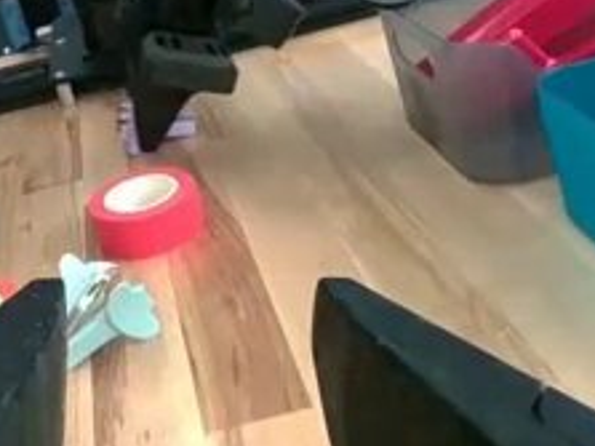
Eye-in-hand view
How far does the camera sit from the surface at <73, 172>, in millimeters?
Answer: 589 mm.
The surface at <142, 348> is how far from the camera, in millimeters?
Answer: 399 mm.
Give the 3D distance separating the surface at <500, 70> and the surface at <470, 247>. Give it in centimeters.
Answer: 8.8 cm.
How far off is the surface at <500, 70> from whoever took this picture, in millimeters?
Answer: 444 mm.
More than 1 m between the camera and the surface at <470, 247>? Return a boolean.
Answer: False
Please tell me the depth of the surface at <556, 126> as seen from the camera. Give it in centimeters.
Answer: 41.3 cm.
